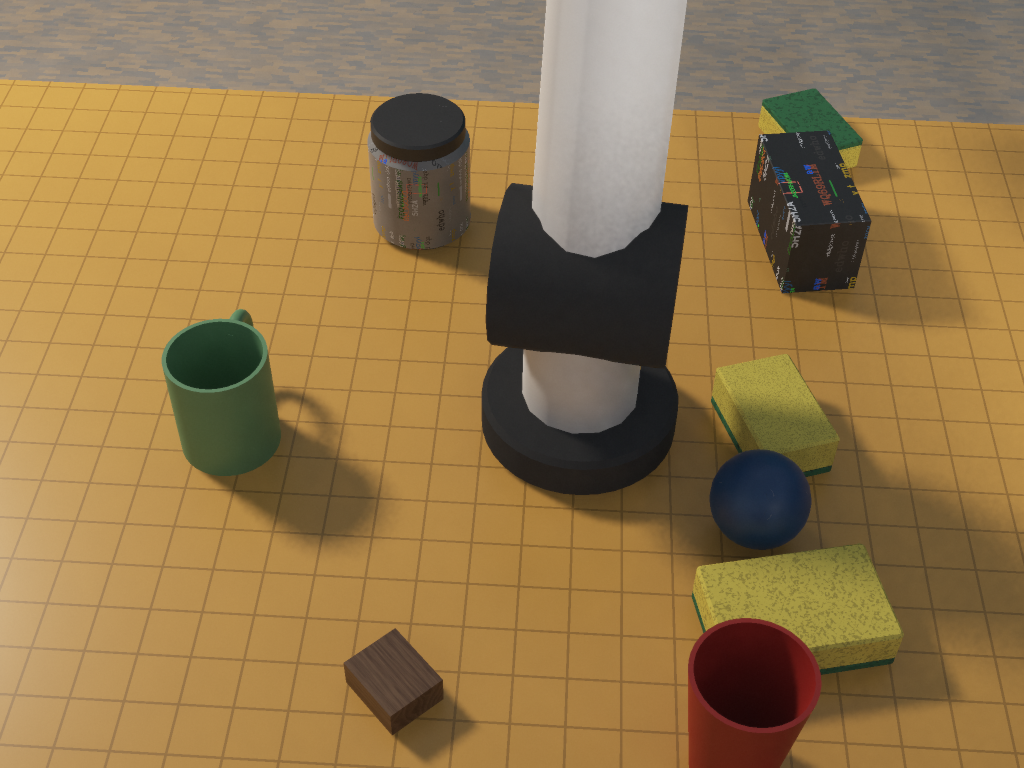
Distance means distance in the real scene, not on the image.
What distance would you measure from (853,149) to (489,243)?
0.34 meters

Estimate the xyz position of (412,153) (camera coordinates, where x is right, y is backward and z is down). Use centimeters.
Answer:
(-7.7, -105.9, -17.8)

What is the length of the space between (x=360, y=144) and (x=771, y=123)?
0.37 metres

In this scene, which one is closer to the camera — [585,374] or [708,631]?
[708,631]

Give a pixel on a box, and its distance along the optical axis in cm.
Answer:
(807, 211), 106.2 cm

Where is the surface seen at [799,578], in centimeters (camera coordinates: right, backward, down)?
(18.2, -86.9, 12.3)

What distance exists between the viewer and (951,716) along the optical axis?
83.8 cm

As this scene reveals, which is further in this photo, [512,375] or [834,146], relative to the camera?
[834,146]

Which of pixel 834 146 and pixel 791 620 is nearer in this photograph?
pixel 791 620

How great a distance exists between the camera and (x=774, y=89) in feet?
7.73

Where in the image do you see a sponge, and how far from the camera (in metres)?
(808, 603), 0.856 metres

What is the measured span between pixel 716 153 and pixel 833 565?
0.48m

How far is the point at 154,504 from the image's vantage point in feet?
3.10

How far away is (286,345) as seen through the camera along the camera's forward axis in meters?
1.05

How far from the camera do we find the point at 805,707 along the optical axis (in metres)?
0.75

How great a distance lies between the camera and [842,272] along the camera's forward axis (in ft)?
3.58

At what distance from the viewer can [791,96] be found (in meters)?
1.24

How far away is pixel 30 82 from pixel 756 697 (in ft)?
2.96

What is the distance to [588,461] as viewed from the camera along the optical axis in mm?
931
